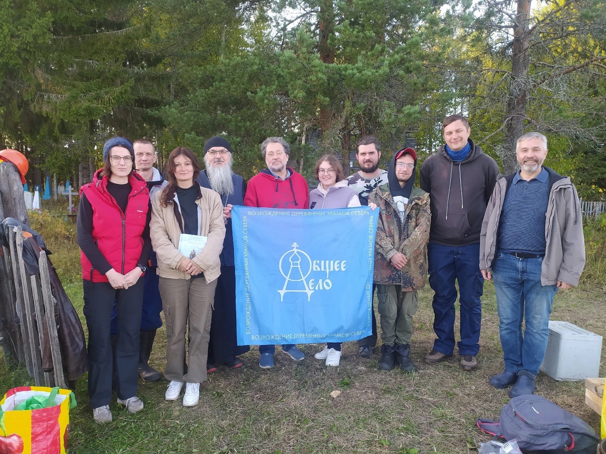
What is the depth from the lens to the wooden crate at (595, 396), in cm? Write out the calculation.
Opposite edges: (603, 377), (598, 414)
True span across the view ≈ 29.4 cm
Apparent span = √((603 - 598)² + (414 - 377)²) = 37 px
Focal length ≈ 420 px
Depth = focal length · true span / apparent span = 420 · 29.4 / 37 = 333.7 cm
